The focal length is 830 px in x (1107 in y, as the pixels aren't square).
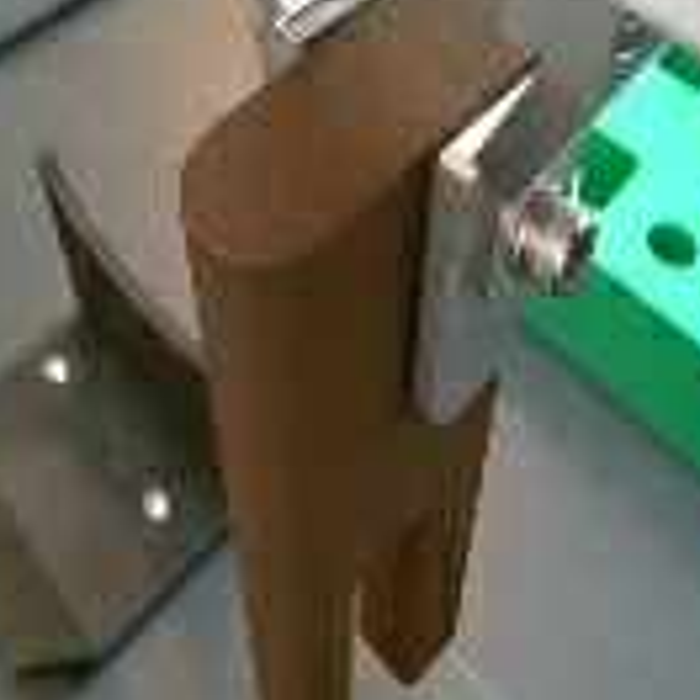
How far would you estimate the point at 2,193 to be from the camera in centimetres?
44.5

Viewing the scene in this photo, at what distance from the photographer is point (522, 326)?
401mm

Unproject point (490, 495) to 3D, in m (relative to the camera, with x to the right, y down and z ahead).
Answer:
(0.060, 0.047, 0.353)

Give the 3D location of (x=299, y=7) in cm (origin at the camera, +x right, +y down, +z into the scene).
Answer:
(-0.8, -3.9, 13.1)

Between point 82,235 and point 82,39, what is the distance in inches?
8.03

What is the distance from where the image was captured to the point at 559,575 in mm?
335

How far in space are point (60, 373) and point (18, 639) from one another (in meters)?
0.11

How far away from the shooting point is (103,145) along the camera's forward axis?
0.46 m

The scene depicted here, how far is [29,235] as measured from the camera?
429 mm

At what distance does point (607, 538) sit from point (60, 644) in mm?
220

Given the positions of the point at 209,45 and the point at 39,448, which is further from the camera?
the point at 209,45

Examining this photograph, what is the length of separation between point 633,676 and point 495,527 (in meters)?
0.07

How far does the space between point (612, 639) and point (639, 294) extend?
0.347 ft

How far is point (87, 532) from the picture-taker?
1.094 ft

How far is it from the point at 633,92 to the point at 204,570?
0.863 feet

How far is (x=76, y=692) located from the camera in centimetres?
30.6

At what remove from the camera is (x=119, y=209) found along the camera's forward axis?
1.442 ft

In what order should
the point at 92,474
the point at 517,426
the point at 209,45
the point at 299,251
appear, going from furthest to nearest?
the point at 209,45
the point at 517,426
the point at 92,474
the point at 299,251

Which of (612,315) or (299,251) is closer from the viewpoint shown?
(299,251)

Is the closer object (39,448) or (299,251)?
(299,251)

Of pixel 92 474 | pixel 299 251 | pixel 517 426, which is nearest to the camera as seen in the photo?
pixel 299 251

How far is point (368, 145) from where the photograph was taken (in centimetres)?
12.2

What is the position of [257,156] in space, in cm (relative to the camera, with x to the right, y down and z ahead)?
(-1.3, -2.0, 12.0)
